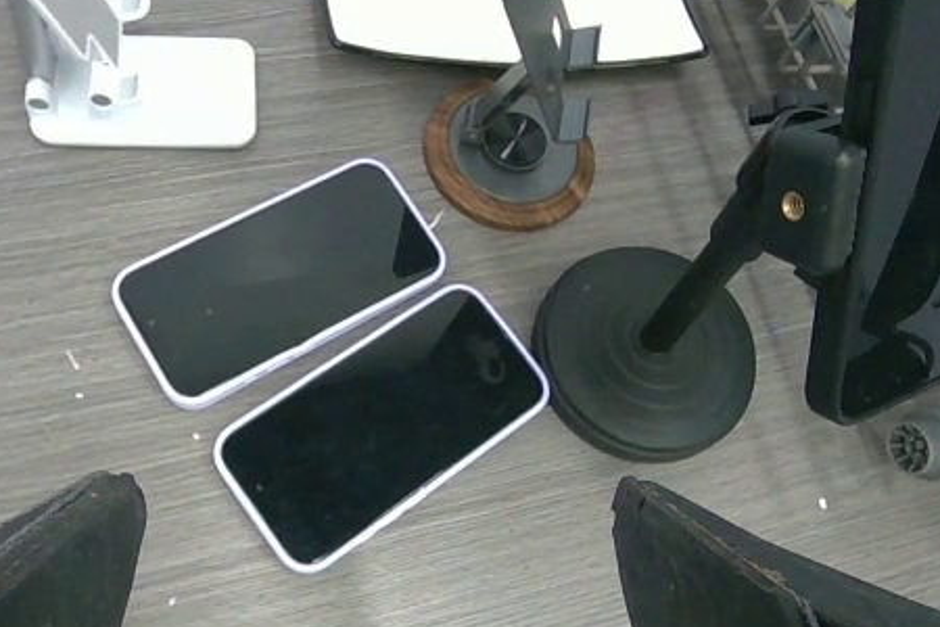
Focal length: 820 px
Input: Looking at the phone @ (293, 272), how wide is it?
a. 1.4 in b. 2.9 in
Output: b.
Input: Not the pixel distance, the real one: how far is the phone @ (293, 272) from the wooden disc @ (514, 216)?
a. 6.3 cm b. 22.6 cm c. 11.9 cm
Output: c.
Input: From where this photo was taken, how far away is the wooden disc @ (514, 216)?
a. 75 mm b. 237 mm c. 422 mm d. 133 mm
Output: c.
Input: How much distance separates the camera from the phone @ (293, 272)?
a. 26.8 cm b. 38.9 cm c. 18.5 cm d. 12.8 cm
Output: b.
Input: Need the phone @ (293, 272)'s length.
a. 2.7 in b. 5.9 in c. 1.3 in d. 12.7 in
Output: b.
